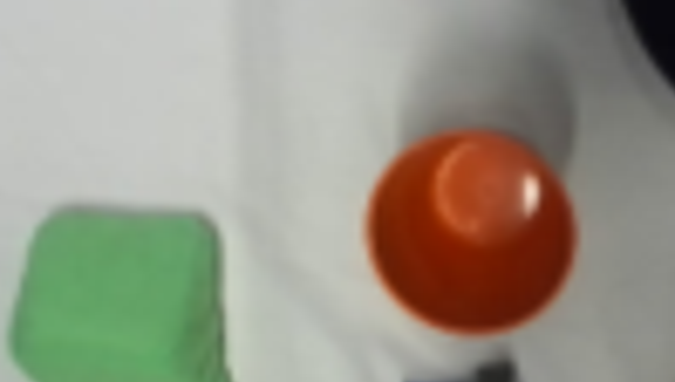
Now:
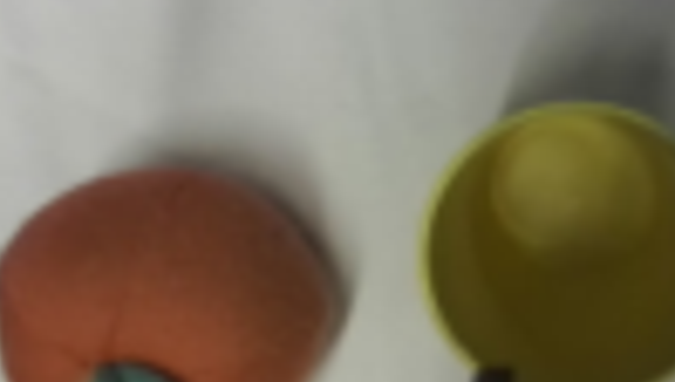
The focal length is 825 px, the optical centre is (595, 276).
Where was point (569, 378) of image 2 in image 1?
out of view
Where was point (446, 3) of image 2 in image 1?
out of view
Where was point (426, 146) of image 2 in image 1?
out of view
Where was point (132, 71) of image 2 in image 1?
out of view
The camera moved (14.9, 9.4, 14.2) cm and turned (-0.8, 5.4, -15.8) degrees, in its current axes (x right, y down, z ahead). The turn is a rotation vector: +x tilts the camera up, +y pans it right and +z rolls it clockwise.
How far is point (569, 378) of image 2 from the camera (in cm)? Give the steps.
Same point in image 1: out of view, so can't triangulate
Depth ~ 22.5 cm
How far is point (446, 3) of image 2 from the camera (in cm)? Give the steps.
Same point in image 1: out of view, so can't triangulate
Depth ~ 26.2 cm
